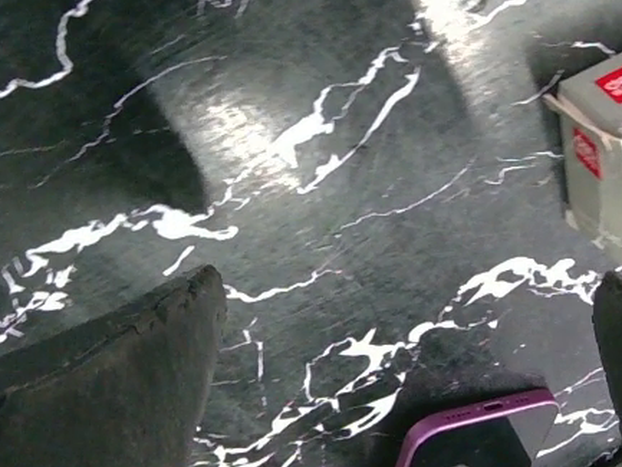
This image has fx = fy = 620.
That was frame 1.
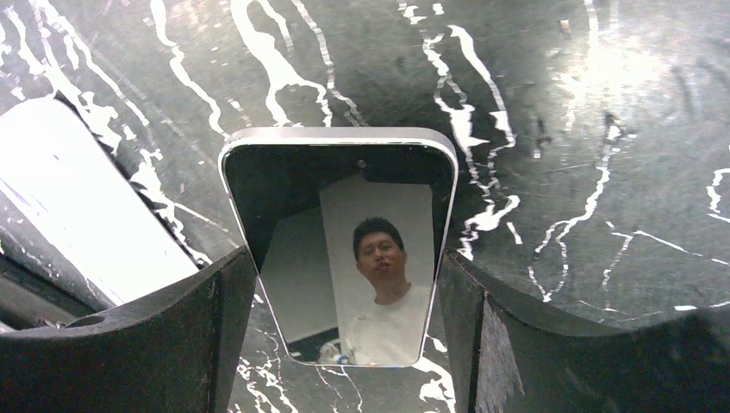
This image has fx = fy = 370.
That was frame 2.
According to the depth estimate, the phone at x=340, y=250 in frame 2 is 13.5 cm from the camera.
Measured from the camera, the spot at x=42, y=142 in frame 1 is 14.6 cm away.
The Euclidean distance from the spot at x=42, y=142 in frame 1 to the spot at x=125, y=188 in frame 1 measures 2.0 cm.
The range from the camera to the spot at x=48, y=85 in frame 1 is 13.8 cm.
